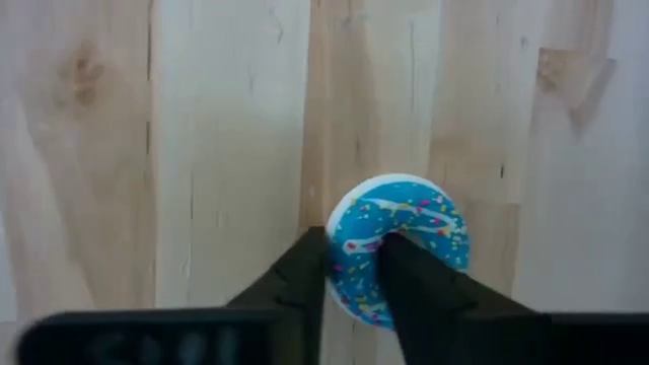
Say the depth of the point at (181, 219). Approx. 107 mm.
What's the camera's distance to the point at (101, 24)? Approx. 98 mm.
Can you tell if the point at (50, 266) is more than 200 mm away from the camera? No.
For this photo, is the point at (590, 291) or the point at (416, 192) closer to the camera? The point at (416, 192).
